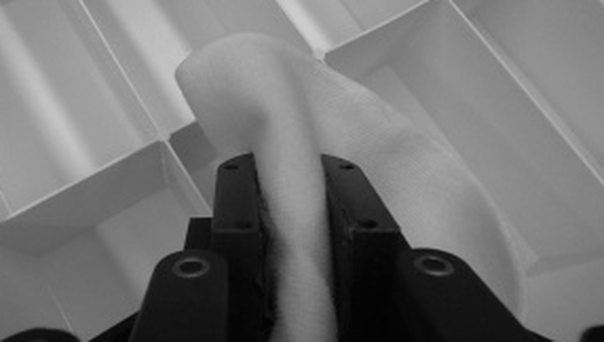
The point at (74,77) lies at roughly 18.5 cm from the camera.
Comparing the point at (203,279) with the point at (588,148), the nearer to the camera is the point at (203,279).
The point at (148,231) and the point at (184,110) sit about 5.4 cm from each other.
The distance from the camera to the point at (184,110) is 19.3 cm.
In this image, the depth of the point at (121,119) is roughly 18.4 cm.
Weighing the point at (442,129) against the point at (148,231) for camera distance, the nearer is the point at (148,231).
